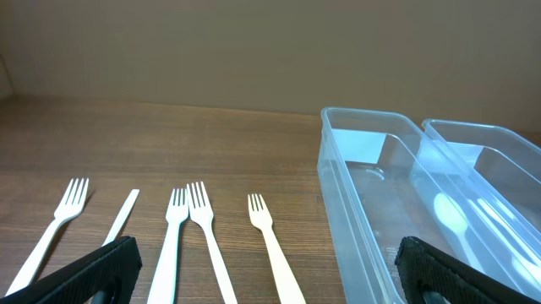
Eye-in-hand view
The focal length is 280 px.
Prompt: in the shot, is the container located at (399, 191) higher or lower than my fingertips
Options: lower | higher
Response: higher

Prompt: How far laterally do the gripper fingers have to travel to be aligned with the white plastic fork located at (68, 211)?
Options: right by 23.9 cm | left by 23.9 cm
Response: left by 23.9 cm

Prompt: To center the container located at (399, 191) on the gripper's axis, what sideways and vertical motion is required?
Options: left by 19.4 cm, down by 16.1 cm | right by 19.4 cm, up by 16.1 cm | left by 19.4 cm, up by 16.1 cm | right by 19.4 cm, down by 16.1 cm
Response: right by 19.4 cm, down by 16.1 cm

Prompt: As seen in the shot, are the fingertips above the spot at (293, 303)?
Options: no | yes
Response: yes

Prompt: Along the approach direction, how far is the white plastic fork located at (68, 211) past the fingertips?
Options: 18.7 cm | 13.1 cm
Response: 18.7 cm

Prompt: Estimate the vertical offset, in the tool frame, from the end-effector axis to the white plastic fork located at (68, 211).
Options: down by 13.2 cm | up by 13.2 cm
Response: down by 13.2 cm

